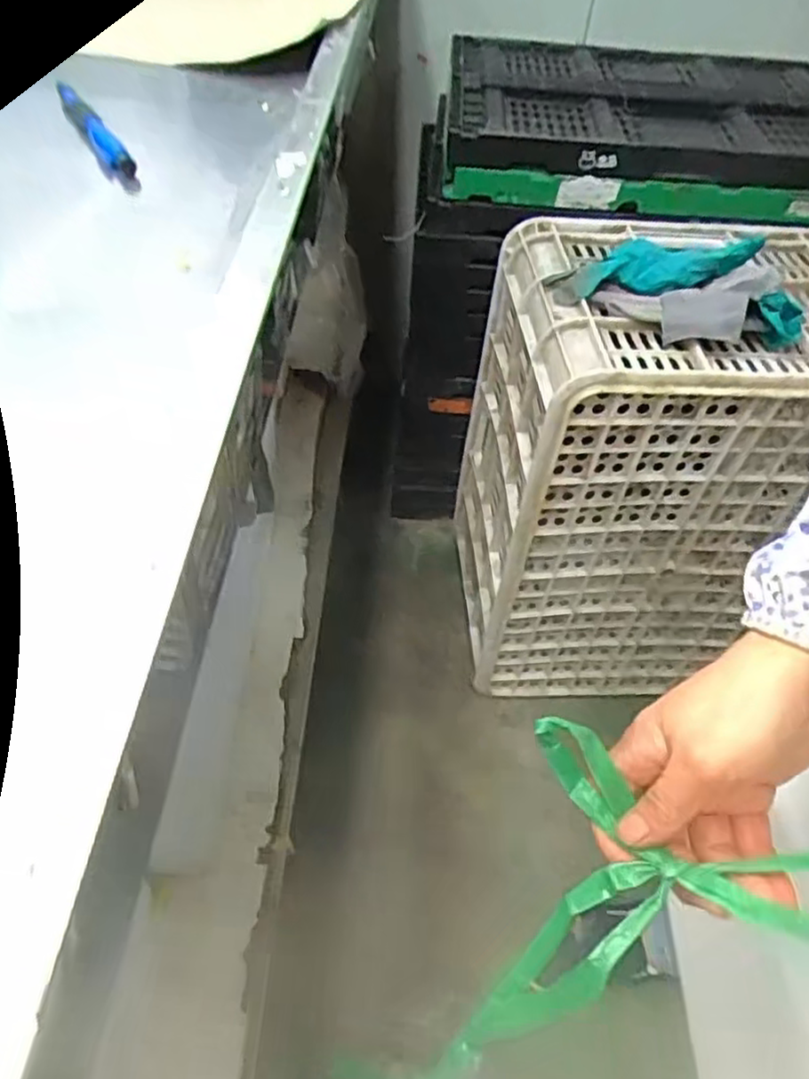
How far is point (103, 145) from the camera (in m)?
0.391
